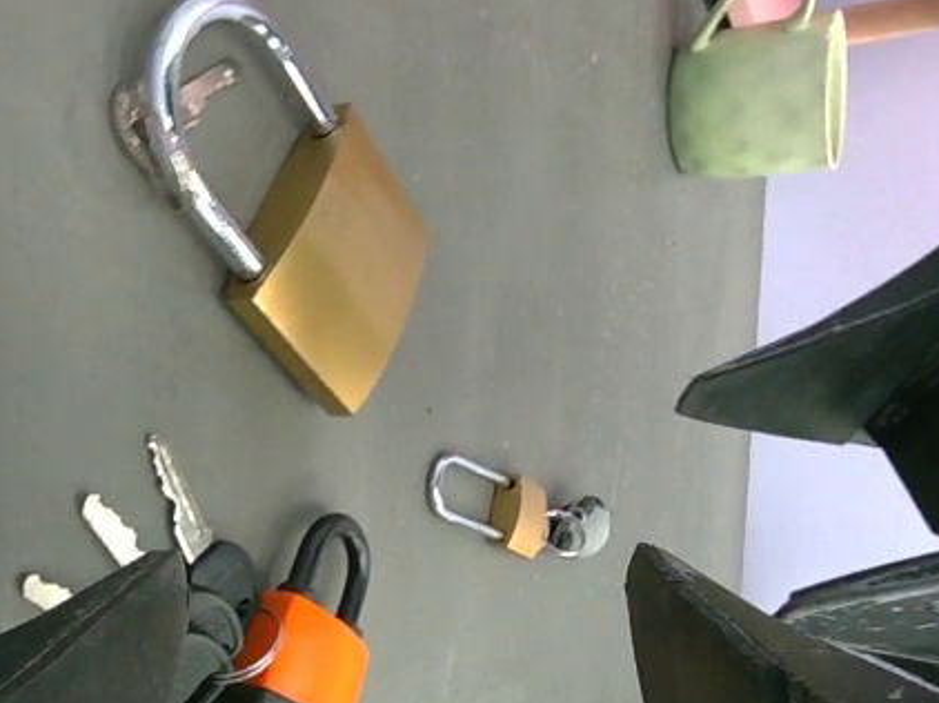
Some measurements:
Work out how long the brass lock at x=325, y=268 is. Round it. Tell me briefly.
0.10 m, roughly.
how far away is the silver shackle at x=205, y=7 from the black shackle at x=334, y=526
Round it. Tell me briefly.
approx 0.13 m
